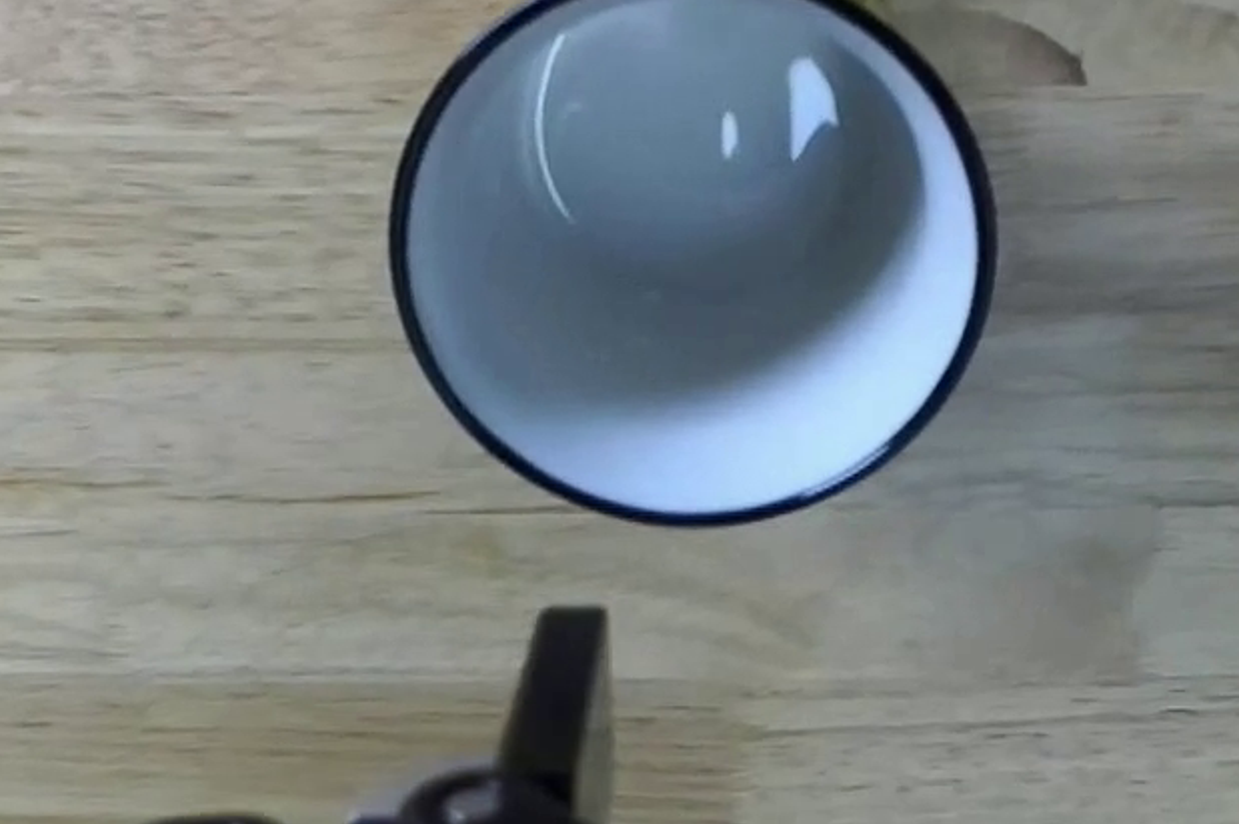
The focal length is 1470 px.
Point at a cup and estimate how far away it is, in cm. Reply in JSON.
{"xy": [689, 193], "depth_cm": 31.4}
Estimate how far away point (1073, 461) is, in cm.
34.9
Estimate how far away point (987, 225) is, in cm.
22.8
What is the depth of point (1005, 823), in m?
0.405
